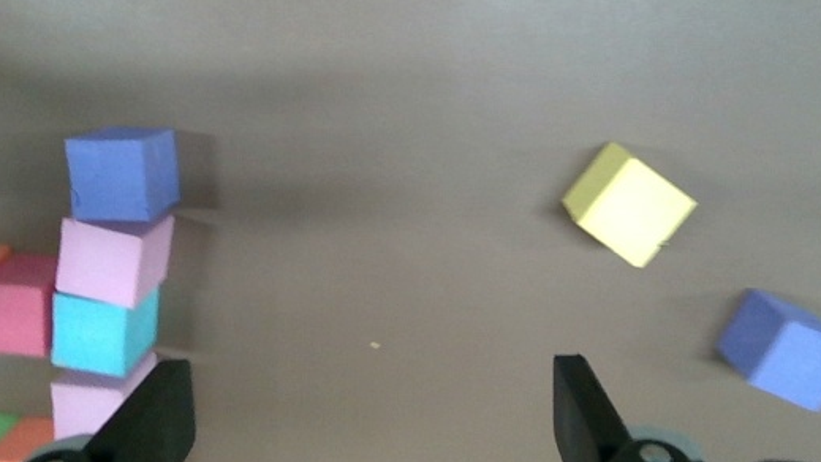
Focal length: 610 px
To keep the yellow block at (620, 201) from colliding with the pink block at (114, 265), which sideways direction in the image should it not be moved, right or left? Answer in JSON. Answer: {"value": "left"}
If the yellow block at (620, 201) tows the blue foam cube at (788, 353) behind it, which way is the pair heading in the image, right or left? Answer in JSON. Answer: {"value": "left"}
Viewed from the camera, which direction does the blue block at (124, 170) move if it trades places with the blue foam cube at (788, 353): left or right? Answer in JSON. Answer: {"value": "right"}
A person stands in front of the camera, facing it. Which of their hands, right or left, is farther from the pink block at (114, 265)? Answer in JSON. Answer: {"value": "left"}
Assuming grippers parked at each side edge of the image and the closer one picks things up, will the left gripper pick up the blue block at (124, 170)? Answer in JSON. Answer: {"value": "yes"}
